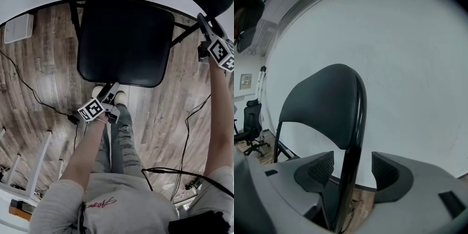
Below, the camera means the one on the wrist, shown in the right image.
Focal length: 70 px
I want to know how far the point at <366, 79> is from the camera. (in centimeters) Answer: 21.8 cm.
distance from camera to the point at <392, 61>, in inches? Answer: 7.1 in.
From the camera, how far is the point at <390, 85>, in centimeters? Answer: 19.7 cm.
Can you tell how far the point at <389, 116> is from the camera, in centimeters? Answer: 20.4 cm.
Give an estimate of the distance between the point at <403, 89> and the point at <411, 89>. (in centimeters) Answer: 3.1 cm.
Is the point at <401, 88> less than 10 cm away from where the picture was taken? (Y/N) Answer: N.
